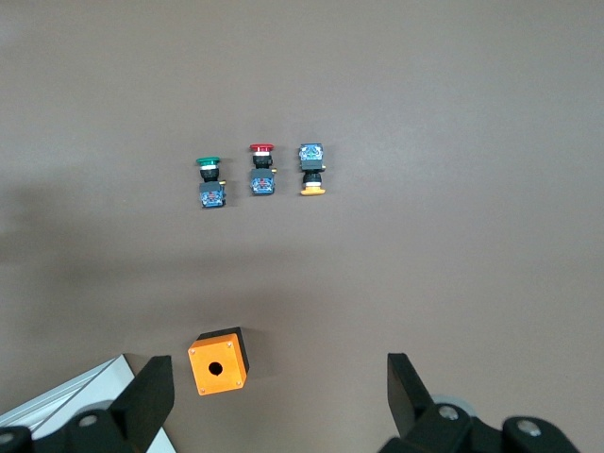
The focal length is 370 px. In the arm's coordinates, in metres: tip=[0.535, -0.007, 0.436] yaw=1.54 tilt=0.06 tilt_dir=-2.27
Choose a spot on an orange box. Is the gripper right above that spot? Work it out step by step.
Orange box: at (217, 356)
Going straight down, the gripper lands at: (308, 243)
Error right in the image ≈ -0.140 m
Error up in the image ≈ -0.167 m
Image right, in the arm's axes = (cos(yaw), sin(yaw)) = (cos(1.54), sin(1.54)) = (0.031, 1.000)
Image up, in the arm's axes = (-sin(yaw), cos(yaw)) = (-1.000, 0.031)
Move = error right × image right + error up × image up = -0.140 × (0.031, 1.000) + (-0.167) × (-1.000, 0.031) = (0.163, -0.145) m
Goal = tip + move = (0.535, -0.007) + (0.163, -0.145) = (0.698, -0.152) m
Distance to move = √(0.163² + (-0.145)²) = 0.218 m
Lined up (within 0.02 m)? 0.218 ≥ 0.02, so no
